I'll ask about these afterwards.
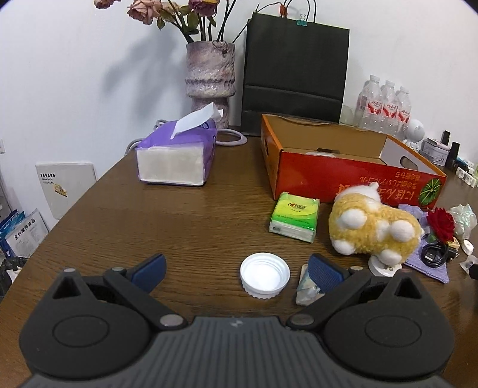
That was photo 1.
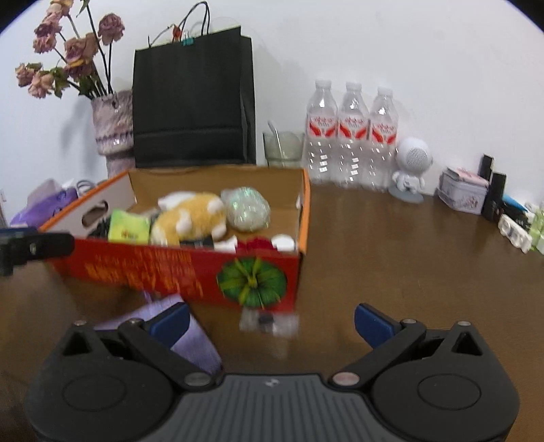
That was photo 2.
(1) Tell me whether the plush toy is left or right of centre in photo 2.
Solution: left
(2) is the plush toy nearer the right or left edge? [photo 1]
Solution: right
